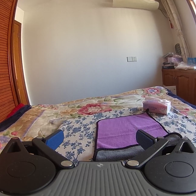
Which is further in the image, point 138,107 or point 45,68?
point 45,68

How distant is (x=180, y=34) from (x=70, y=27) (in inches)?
69.52

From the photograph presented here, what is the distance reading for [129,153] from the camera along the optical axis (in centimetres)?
28.4

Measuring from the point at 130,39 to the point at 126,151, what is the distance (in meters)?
1.79

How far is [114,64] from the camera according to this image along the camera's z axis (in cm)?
170.8

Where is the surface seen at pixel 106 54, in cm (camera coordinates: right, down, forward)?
(12.8, -68.5, 166.7)

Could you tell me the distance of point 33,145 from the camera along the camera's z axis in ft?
0.26

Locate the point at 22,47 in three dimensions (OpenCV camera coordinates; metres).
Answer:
(-1.368, -0.933, 1.538)

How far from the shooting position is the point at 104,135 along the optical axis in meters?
0.42

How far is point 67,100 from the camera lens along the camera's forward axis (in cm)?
180.9

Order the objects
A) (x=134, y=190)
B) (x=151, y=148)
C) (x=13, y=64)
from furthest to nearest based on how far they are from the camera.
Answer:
(x=13, y=64) > (x=151, y=148) > (x=134, y=190)

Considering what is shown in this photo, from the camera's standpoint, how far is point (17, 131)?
513 millimetres

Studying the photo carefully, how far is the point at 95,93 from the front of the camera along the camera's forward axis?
1801 mm

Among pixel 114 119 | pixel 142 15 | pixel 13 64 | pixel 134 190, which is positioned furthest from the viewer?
pixel 142 15

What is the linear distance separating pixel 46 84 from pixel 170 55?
211.6cm

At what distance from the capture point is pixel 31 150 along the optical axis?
81 millimetres

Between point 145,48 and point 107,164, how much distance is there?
1991mm

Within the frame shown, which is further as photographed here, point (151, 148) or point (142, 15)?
point (142, 15)

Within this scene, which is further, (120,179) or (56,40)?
(56,40)

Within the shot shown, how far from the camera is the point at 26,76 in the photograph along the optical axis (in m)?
1.68

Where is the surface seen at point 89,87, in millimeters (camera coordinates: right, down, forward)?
(-130, -166, 1778)

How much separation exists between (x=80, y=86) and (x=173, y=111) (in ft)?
4.73

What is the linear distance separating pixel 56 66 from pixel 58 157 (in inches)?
71.54
